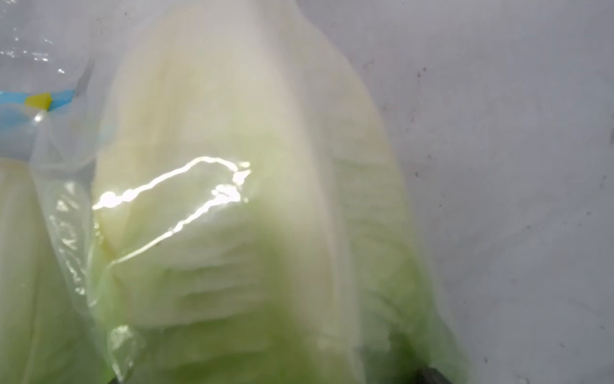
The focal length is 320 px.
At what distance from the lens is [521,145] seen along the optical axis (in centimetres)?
12.2

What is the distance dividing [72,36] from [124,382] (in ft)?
0.594

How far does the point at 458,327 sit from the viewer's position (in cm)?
12.3

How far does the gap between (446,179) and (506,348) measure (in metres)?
0.059

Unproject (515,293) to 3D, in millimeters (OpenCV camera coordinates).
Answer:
(73, 34, 120)

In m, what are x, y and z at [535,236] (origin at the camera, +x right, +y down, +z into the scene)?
(0.078, 0.015, 0.120)

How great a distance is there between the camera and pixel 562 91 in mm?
121

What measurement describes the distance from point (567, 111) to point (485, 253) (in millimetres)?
52

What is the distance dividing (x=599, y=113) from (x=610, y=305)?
5.9cm

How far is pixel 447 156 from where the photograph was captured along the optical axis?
0.127 metres

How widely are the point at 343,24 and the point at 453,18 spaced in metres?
0.041

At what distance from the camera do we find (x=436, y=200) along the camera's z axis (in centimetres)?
12.7

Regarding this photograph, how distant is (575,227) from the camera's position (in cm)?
11.7

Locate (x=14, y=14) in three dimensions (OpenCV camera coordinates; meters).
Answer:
(-0.183, -0.103, 0.185)

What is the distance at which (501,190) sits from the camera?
123 mm

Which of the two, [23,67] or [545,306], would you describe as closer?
[545,306]

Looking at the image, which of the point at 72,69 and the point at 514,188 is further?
the point at 72,69

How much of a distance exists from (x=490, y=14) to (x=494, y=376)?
122 mm

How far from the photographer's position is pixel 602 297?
115 millimetres

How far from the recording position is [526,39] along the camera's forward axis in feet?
0.408

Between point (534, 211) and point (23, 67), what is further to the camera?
point (23, 67)
